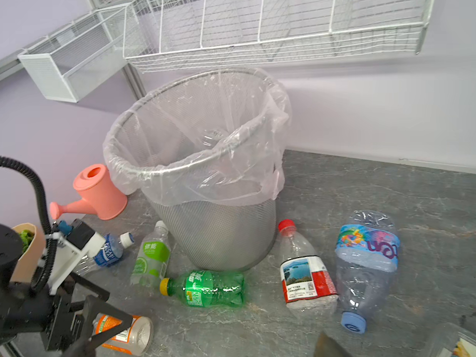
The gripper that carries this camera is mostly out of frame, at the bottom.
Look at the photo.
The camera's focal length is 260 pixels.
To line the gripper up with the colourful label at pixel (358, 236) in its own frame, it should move 0.260 metres to the right and 0.149 metres down.
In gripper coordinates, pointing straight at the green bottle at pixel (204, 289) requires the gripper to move down.
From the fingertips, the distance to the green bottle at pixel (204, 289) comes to 0.363 metres.
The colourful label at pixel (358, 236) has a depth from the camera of 0.437 metres.
